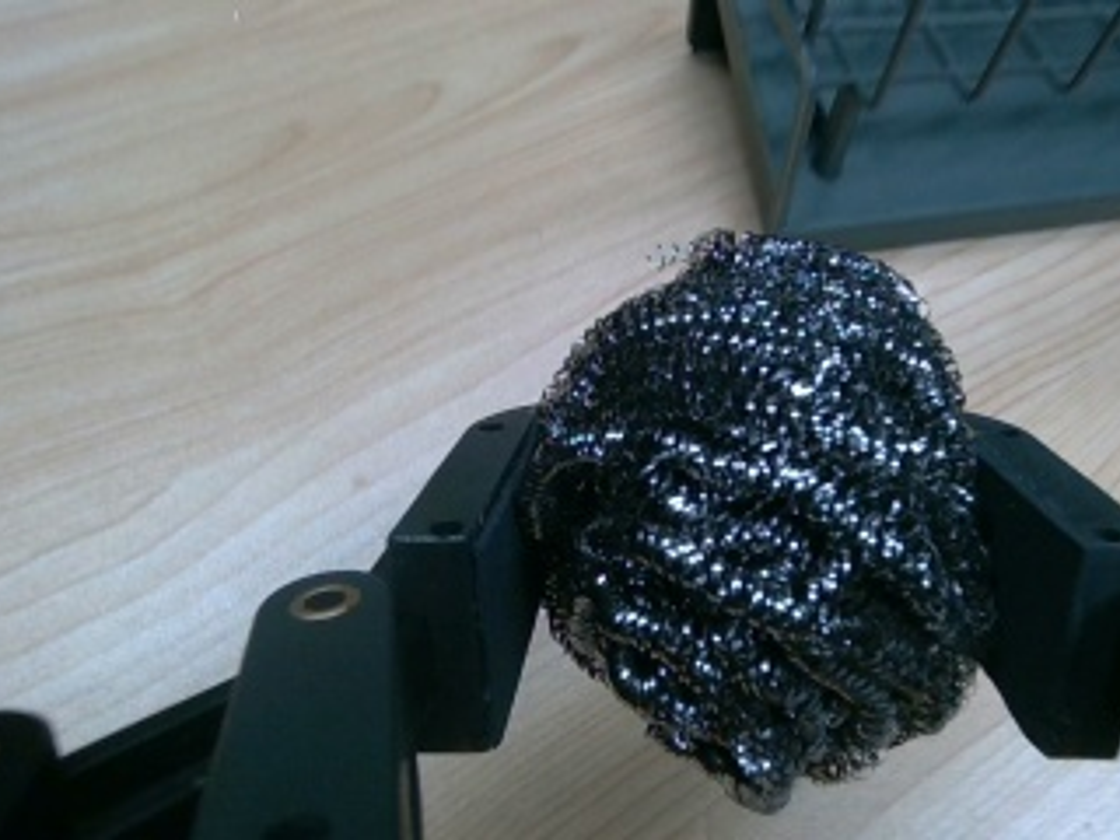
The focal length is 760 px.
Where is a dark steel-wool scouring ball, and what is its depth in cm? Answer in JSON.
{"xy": [750, 502], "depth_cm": 7.1}
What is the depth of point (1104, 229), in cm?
23.8
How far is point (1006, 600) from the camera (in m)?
0.081
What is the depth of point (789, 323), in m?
0.077
